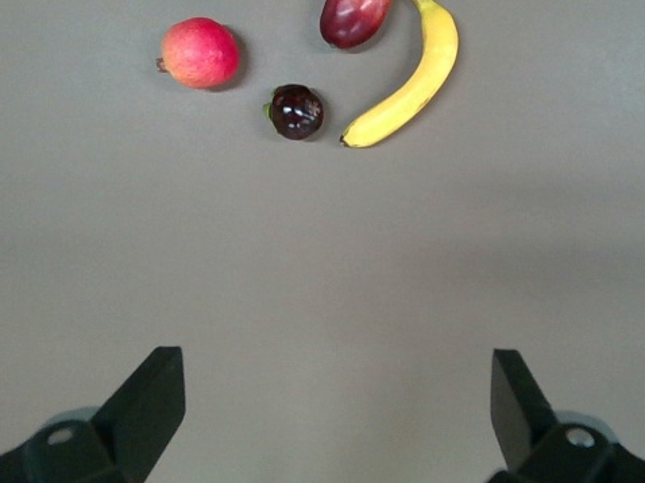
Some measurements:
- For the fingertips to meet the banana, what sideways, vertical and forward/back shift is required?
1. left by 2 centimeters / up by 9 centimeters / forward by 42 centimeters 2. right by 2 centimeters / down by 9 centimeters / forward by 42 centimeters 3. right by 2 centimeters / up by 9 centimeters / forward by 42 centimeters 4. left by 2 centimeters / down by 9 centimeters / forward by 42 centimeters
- 3.
